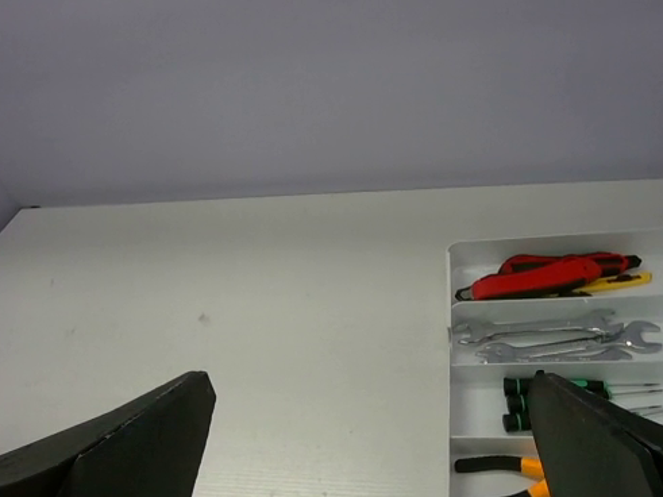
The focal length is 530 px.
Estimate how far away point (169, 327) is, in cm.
68.5
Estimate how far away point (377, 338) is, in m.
0.613
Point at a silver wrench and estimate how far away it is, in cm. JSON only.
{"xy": [474, 331], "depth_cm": 58.8}
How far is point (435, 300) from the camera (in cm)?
63.6
